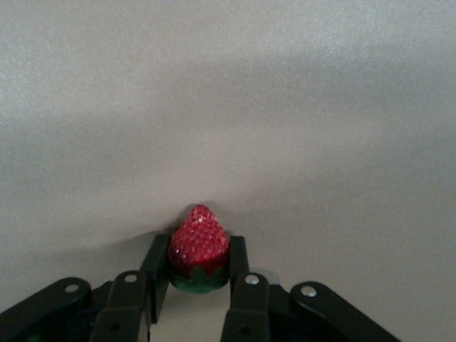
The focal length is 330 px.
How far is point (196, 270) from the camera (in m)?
0.140
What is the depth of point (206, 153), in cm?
15.4
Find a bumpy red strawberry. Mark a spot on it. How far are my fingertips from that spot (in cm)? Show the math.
Where the fingertips would meet: at (199, 267), depth ≈ 16.4 cm
Bumpy red strawberry: at (198, 242), depth ≈ 14.4 cm
Forward = object depth - fingertip depth = 14.4 - 16.4 = -2.0 cm
Right of the fingertips ≈ 0.1 cm
Down from the fingertips ≈ -1.9 cm
Total distance = sqrt(forward^2 + right^2 + down^2) = sqrt((-2.0)^2 + 0.1^2 + (-1.9)^2) = 2.8 cm
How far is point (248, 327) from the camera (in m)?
0.087
